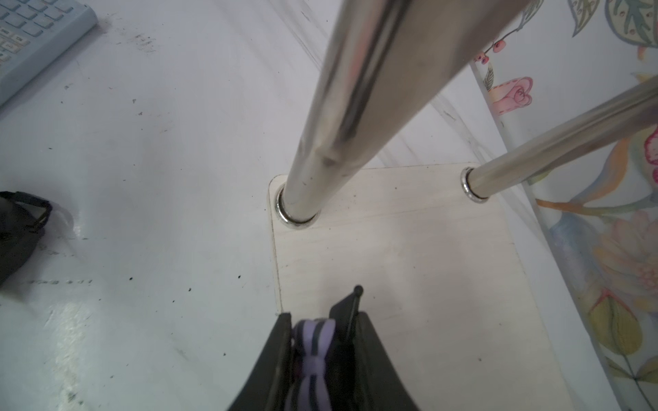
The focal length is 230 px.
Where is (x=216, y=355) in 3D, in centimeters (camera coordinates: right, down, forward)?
(-7.7, 11.2, 17.0)

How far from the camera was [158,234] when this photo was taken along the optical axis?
0.18m

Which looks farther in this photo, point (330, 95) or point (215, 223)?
point (215, 223)

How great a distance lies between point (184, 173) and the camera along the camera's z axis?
20.1 centimetres

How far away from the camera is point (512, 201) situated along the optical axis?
304mm

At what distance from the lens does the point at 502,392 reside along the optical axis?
153 mm

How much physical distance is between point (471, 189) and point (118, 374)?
29.1cm

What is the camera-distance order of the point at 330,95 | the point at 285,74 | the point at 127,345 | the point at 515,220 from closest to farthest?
the point at 330,95, the point at 127,345, the point at 285,74, the point at 515,220

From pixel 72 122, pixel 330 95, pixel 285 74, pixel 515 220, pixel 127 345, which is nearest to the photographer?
pixel 330 95

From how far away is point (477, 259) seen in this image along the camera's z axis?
0.590 ft

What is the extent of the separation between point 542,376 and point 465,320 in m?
0.07

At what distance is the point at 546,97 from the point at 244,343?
1.531 ft

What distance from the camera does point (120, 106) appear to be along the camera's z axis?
20.3 centimetres

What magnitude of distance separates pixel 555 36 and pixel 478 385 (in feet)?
1.34

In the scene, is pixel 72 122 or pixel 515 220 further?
pixel 515 220

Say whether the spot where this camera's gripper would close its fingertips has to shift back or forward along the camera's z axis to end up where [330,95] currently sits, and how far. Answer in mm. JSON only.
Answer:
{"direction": "back", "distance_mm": 37}

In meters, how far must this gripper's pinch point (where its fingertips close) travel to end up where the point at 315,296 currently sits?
0.04

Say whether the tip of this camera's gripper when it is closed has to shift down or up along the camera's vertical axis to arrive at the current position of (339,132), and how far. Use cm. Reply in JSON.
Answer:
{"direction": "up", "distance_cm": 6.7}

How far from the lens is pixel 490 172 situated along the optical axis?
179mm

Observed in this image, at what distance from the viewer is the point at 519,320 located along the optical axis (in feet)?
0.57

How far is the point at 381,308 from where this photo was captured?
0.15 m

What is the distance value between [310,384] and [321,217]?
9.7cm

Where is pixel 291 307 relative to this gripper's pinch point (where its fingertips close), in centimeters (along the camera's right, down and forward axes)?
(-1.6, 1.1, 3.9)

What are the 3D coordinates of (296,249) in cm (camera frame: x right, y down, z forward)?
(-1.5, 3.2, 14.4)

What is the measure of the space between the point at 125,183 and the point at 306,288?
168mm

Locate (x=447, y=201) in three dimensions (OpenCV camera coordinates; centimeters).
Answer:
(10.4, 0.6, 18.8)

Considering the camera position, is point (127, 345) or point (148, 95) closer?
point (127, 345)
